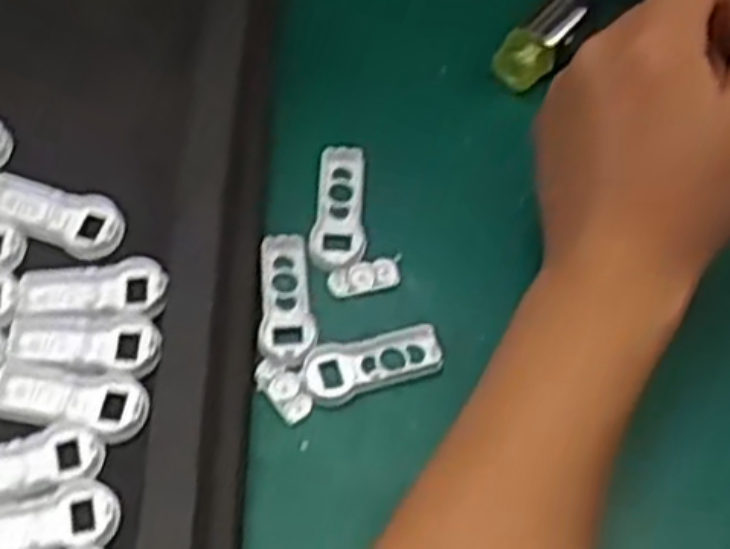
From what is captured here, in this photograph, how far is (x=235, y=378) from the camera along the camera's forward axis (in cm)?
40.7

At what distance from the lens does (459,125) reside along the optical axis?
1.541 feet

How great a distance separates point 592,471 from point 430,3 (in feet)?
0.866

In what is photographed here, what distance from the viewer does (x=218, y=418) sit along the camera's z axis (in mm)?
397

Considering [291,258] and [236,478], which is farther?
[291,258]

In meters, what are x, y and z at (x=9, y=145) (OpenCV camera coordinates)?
(-0.145, -0.053, 0.424)

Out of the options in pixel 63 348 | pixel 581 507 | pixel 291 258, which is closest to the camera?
pixel 581 507

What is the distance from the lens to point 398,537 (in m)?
0.349

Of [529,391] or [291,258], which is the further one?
[291,258]

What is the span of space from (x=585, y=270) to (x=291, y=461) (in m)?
0.135

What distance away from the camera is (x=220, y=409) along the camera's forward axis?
0.399 meters

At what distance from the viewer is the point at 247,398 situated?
0.408 m

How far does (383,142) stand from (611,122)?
13.4cm

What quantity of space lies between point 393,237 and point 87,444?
15.3 centimetres

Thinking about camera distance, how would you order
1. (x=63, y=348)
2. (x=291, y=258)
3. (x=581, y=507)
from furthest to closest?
(x=291, y=258), (x=63, y=348), (x=581, y=507)

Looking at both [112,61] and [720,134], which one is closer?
[720,134]

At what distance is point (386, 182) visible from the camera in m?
0.454

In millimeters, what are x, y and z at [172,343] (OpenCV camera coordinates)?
(-72, 26, 389)

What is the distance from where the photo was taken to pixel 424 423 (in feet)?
1.345

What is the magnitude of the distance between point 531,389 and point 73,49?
0.811 ft

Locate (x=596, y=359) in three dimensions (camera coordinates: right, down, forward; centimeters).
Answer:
(8.0, 2.9, 36.0)

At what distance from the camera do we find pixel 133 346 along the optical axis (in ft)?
1.266

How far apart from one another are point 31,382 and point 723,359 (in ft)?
0.897
